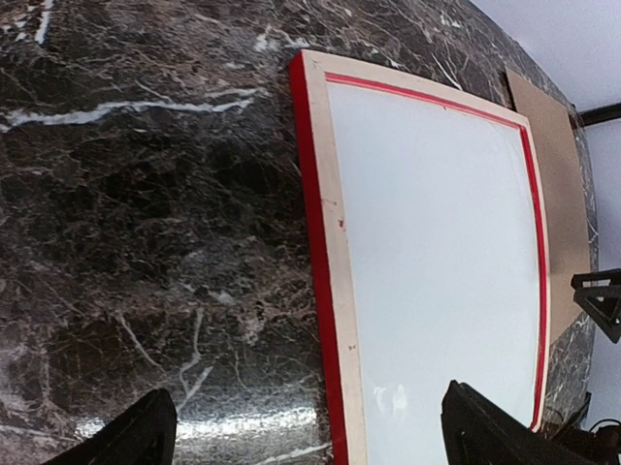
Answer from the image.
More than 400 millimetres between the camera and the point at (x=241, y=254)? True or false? false
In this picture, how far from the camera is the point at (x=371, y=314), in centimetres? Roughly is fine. Close to 22 centimetres.
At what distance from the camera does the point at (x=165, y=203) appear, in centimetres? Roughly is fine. Maybe 17 centimetres.
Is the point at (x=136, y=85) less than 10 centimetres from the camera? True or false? false
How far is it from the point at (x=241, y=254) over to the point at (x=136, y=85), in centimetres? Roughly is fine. About 12 centimetres, straight-line.
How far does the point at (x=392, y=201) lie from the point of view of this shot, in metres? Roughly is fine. It's 0.23 metres away.
